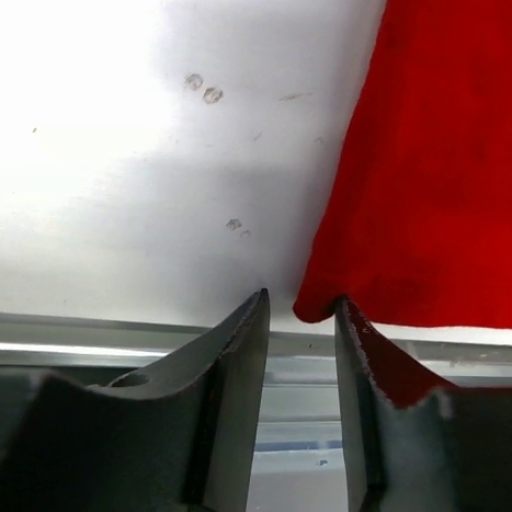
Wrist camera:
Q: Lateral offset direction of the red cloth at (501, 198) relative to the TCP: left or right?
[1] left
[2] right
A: [2] right
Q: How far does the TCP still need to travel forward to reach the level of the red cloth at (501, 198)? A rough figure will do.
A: 0.02 m
